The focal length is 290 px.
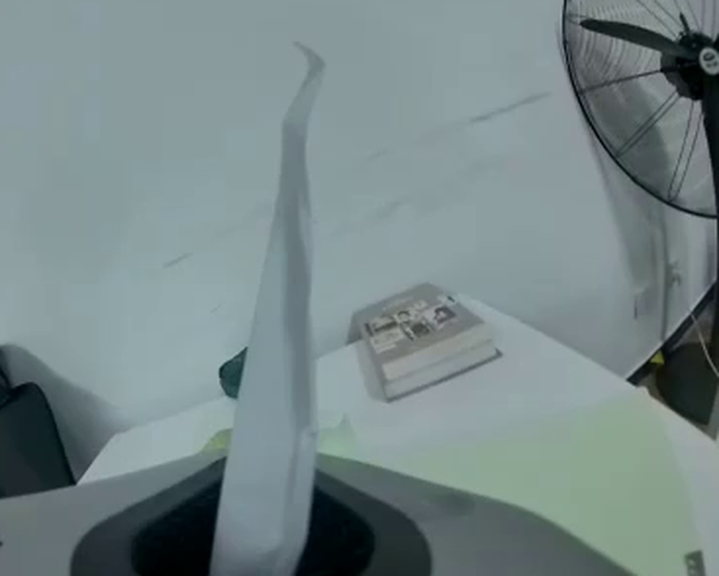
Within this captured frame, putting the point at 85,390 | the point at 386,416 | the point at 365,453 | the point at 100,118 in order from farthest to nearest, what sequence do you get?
the point at 85,390, the point at 100,118, the point at 386,416, the point at 365,453

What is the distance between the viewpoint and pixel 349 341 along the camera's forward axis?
673 millimetres

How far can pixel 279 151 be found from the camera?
0.557m

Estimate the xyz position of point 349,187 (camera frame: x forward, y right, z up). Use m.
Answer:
(0.607, -0.014, 0.206)

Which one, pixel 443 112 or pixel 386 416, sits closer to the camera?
pixel 386 416

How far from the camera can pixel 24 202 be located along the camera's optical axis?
39.8 cm

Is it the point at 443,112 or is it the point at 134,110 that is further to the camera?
the point at 443,112

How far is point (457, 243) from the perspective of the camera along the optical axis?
0.694 meters

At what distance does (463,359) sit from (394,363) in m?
0.095

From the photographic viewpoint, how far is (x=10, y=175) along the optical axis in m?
0.370

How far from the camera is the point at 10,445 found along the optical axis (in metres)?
0.359

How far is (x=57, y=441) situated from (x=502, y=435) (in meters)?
0.902

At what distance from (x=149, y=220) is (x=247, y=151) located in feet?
0.831

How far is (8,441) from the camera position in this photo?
0.359 meters

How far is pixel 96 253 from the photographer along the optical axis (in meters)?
0.483

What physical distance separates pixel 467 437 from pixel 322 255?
43.0 centimetres

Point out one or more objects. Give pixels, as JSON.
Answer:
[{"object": "sheet", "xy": [281, 341]}]

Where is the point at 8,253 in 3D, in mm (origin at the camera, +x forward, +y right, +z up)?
(402, -847, 110)
